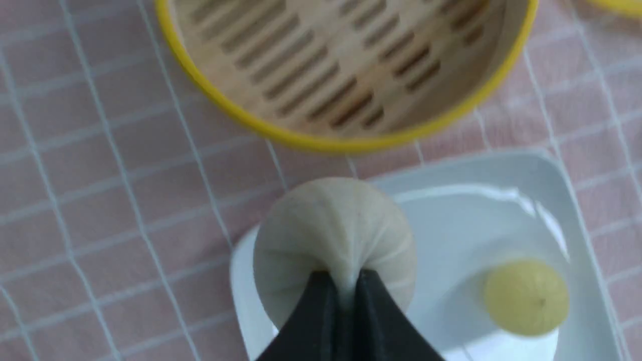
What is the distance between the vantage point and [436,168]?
0.31 meters

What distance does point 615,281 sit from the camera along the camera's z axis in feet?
1.08

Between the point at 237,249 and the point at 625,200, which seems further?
the point at 625,200

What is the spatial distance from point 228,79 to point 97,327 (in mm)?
185

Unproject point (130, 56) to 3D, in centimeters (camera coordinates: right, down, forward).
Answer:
(-13.0, -8.7, 30.6)

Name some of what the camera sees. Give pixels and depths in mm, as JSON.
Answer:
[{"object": "pale bun", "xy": [334, 230], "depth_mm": 108}]

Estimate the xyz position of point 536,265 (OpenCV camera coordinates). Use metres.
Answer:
(0.144, 0.054, 0.307)

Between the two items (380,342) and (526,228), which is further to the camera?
(526,228)

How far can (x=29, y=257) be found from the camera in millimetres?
298

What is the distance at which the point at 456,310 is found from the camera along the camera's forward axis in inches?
12.25

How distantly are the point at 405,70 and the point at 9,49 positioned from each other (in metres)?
0.26

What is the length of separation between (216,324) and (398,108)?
18.9 cm

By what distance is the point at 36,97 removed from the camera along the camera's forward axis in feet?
0.98

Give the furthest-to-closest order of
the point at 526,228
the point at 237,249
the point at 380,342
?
the point at 526,228
the point at 237,249
the point at 380,342

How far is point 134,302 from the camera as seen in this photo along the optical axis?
0.997 feet

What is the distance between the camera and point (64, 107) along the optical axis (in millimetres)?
301

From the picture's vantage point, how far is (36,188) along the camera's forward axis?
299 mm

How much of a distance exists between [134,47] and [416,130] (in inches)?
7.78
